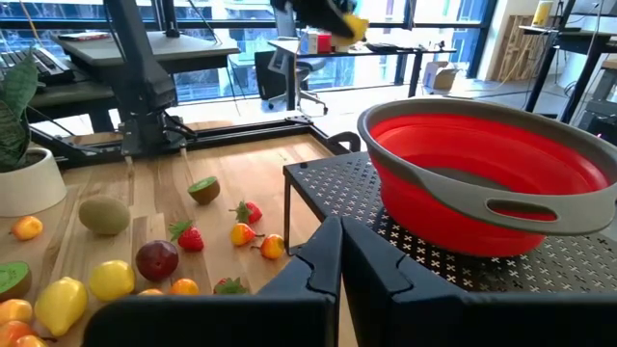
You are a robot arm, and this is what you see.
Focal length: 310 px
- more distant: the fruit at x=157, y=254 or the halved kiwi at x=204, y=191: The halved kiwi
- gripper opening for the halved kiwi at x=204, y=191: 4.5 cm
